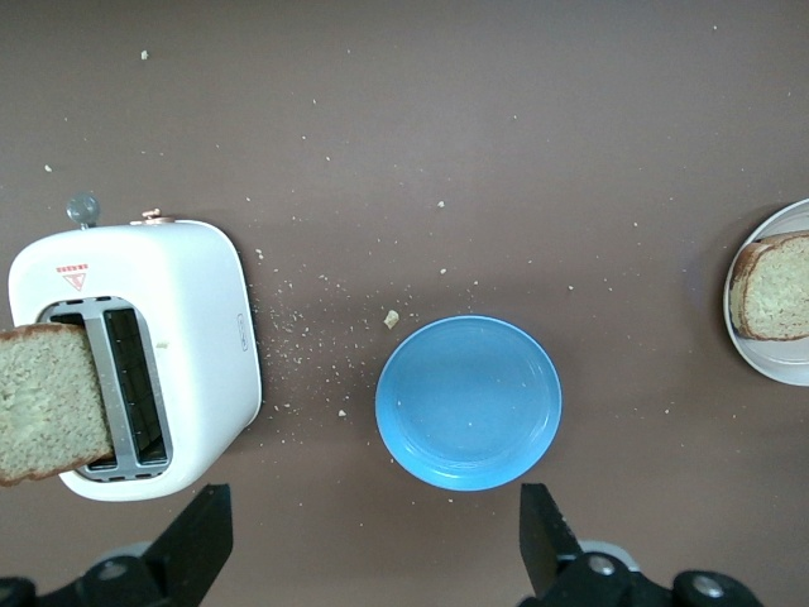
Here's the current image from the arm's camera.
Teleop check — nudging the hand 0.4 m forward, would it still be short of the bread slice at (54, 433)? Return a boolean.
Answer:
False
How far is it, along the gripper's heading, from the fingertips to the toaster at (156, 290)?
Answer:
Around 0.208 m.
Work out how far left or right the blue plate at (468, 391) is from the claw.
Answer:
Right: 0.075 m.
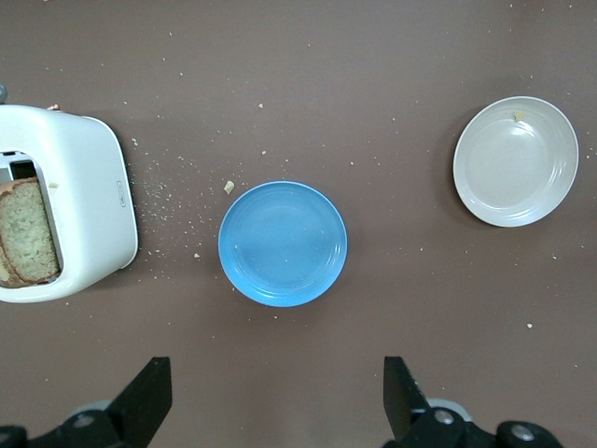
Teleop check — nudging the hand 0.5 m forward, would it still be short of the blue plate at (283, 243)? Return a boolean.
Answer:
False
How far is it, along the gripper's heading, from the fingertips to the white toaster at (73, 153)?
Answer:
Around 0.262 m.
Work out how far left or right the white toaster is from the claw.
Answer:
Left: 0.254 m.
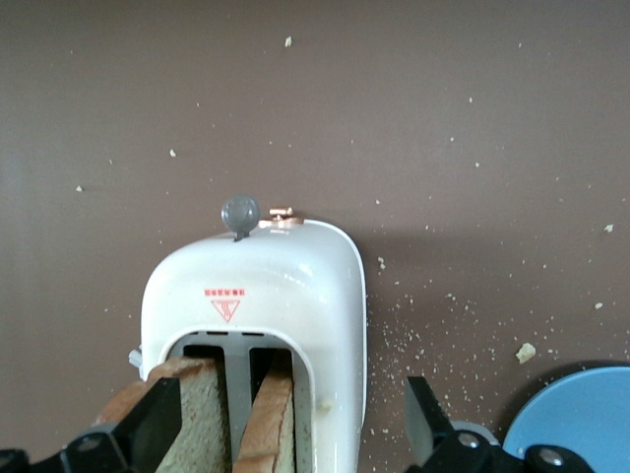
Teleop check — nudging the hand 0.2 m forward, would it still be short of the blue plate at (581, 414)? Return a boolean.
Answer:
False
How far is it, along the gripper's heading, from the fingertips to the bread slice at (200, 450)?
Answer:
Around 0.044 m.
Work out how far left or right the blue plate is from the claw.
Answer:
Right: 0.247 m.
